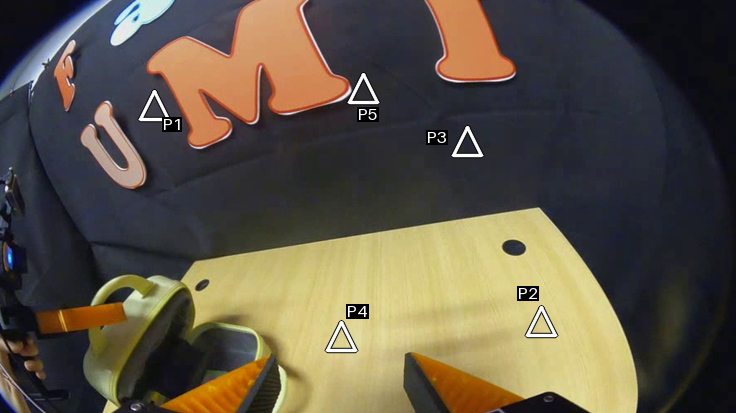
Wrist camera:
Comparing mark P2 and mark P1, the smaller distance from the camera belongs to mark P2.
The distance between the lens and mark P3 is 0.52 m.
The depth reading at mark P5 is 0.45 m.
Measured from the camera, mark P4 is 0.43 m away.
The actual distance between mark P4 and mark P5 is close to 0.52 m.
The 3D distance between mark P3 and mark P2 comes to 0.41 m.
